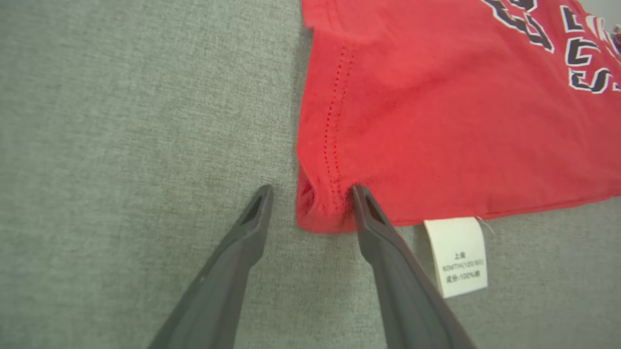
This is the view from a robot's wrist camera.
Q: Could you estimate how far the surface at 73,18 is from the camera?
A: 8.2 cm
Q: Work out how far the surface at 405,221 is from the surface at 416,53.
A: 8.6 cm
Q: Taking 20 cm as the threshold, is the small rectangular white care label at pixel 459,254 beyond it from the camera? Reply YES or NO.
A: NO
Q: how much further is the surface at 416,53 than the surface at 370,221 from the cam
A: 4.2 cm
